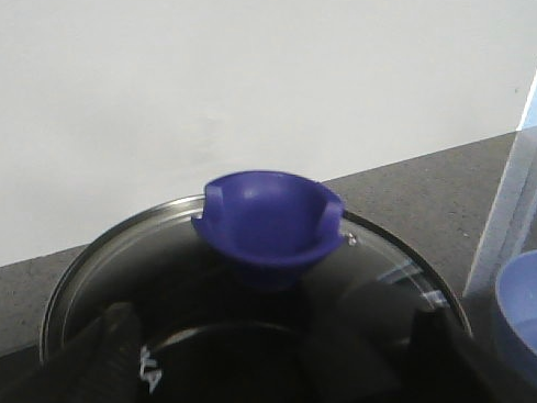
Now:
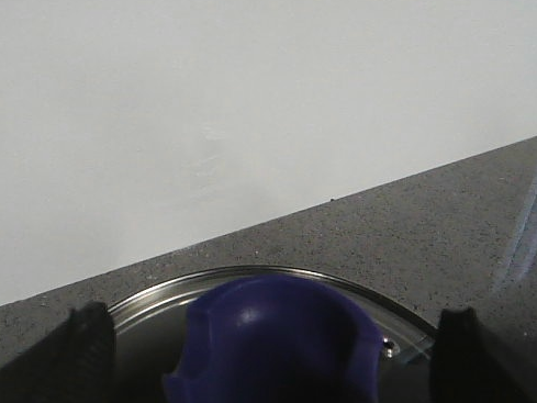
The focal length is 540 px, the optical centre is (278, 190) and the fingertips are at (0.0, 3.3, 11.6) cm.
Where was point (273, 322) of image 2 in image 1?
[266, 201]
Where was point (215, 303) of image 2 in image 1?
[225, 184]
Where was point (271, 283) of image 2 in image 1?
[266, 175]
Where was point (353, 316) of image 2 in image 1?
[324, 196]
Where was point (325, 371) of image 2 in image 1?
[304, 231]
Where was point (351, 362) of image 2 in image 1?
[321, 220]
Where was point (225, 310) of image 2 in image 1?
[232, 189]
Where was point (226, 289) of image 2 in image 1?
[233, 175]
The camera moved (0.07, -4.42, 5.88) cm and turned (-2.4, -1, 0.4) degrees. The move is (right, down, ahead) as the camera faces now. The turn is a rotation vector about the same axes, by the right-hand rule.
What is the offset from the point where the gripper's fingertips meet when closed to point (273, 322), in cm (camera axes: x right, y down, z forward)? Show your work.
Same point in image 1: (266, 201)
Lens distortion: small
With the camera's turn undone = (266, 201) rotated by (2.4, 1, -0.4) degrees = (275, 178)
Shift in y = 178 − 322 = -144 px
Pixels from centre = 178 − 190 = -12 px
Depth = (focal length × move down − pixels from centre × move ahead) / shift = (540 × (-4.42) − (-12) × 5.88) / (-144) = (-2386.8 − (-70.56)) / (-144) = -2316.24 / (-144) = 16.1 cm
Right of the camera = (x − centre x) × depth / focal length = (273 − 278) × 16.1 / 540 = -0.1 cm
Down from the camera = (y − centre y) × depth / focal length = (322 − 190) × 16.1 / 540 = 3.9 cm
From the fingertips = (right, down, depth) − fingertips = (-0.1, 3.9, 16.1) − (0.0, 3.3, 11.6) = (-0.1, 0.6, 4.5) cm
Would the fingertips close on that exact spot? no
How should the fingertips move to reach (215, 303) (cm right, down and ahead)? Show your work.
Same point in image 1: (225, 184)
Lens distortion: small
With the camera's turn undone = (225, 184) rotated by (2.4, 1, -0.4) degrees = (234, 162)
Shift in y = 162 − 303 = -141 px
Pixels from centre = 162 − 190 = -28 px
Depth = (focal length × move down − pixels from centre × move ahead) / shift = (540 × (-4.42) − (-28) × 5.88) / (-141) = (-2386.8 − (-164.64)) / (-141) = -2222.16 / (-141) = 15.8 cm
Right of the camera = (x − centre x) × depth / focal length = (215 − 278) × 15.8 / 540 = -1.8 cm
Down from the camera = (y − centre y) × depth / focal length = (303 − 190) × 15.8 / 540 = 3.3 cm
From the fingertips = (right, down, depth) − fingertips = (-1.8, 3.3, 15.8) − (0.0, 3.3, 11.6) = (-1.8, 0.0, 4.2) cm
Would the fingertips close on that exact spot? no
